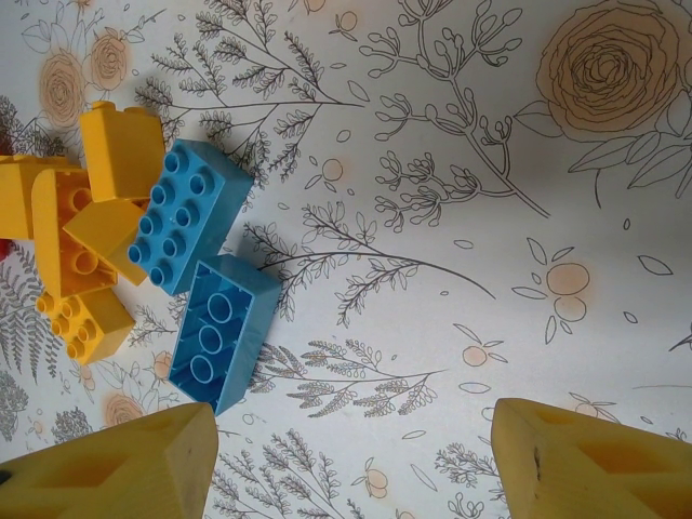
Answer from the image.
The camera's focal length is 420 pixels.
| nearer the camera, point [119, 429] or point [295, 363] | point [119, 429] |
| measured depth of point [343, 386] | 18.2 cm |
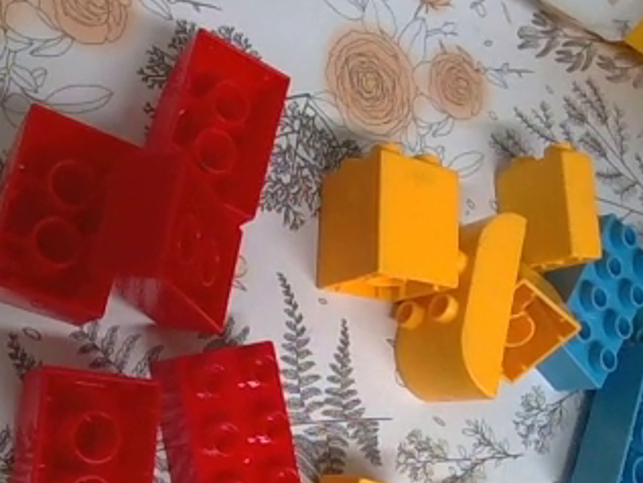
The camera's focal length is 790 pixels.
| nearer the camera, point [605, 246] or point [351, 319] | point [351, 319] |
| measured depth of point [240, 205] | 22.5 cm |
